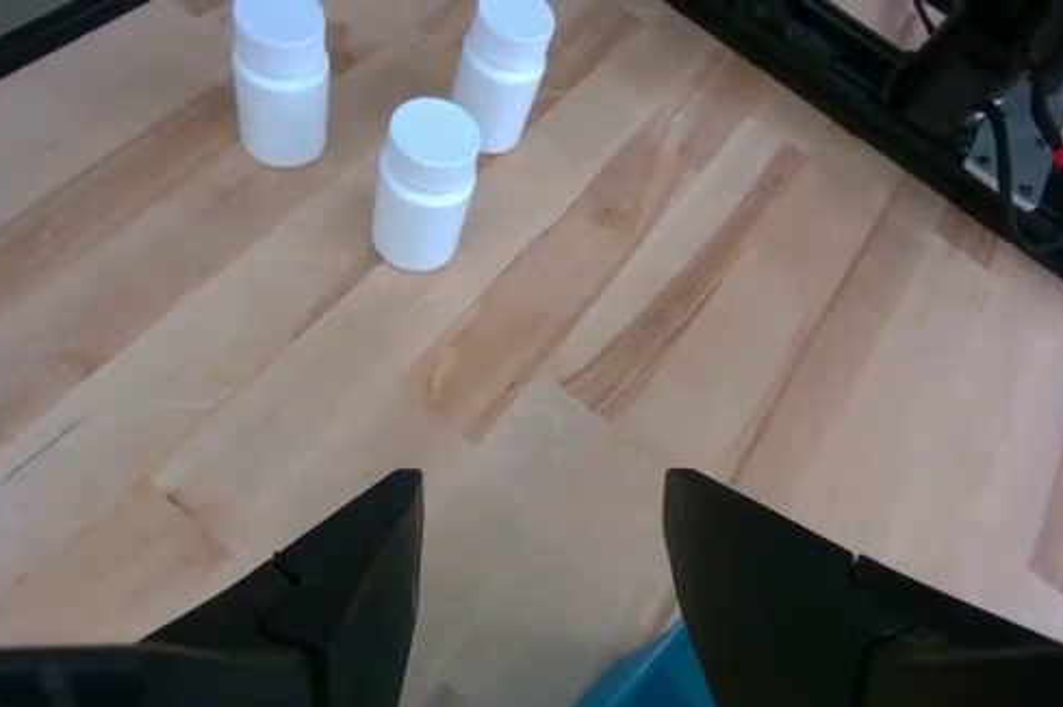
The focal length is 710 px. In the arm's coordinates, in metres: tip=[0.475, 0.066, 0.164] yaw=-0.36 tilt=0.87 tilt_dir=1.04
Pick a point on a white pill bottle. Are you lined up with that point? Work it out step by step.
White pill bottle: pixel (519, 46)
Where the gripper would land if it went straight down: (426, 657)
Gap right in the picture ≈ 0.020 m
Gap up in the picture ≈ 0.246 m
Picture right, in the arm's axes = (cos(yaw), sin(yaw)) = (cos(-0.36), sin(-0.36)) = (0.936, -0.352)
Picture up, in the arm's axes = (-sin(yaw), cos(yaw)) = (0.352, 0.936)
Move = gap right · picture right + gap up · picture up = 0.020 · (0.936, -0.352) + 0.246 · (0.352, 0.936) = (0.105, 0.223) m
Goal = tip + move = (0.475, 0.066) + (0.105, 0.223) = (0.580, 0.289) m
Distance to move = √(0.105² + 0.223²) = 0.246 m
Lined up (within 0.02 m)? 0.246 ≥ 0.02, so no
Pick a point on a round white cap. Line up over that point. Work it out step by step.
Round white cap: pixel (283, 42)
Where the gripper would land if it went straight down: (426, 657)
Gap right in the picture ≈ -0.078 m
Gap up in the picture ≈ 0.215 m
Picture right, in the arm's axes = (cos(yaw), sin(yaw)) = (cos(-0.36), sin(-0.36)) = (0.936, -0.352)
Picture up, in the arm's axes = (-sin(yaw), cos(yaw)) = (0.352, 0.936)
Move = gap right · picture right + gap up · picture up = -0.078 · (0.936, -0.352) + 0.215 · (0.352, 0.936) = (0.003, 0.229) m
Goal = tip + move = (0.475, 0.066) + (0.003, 0.229) = (0.478, 0.295) m
Distance to move = √(0.003² + 0.229²) = 0.229 m
Lined up before the move (within 0.02 m)? 0.229 ≥ 0.02, so no
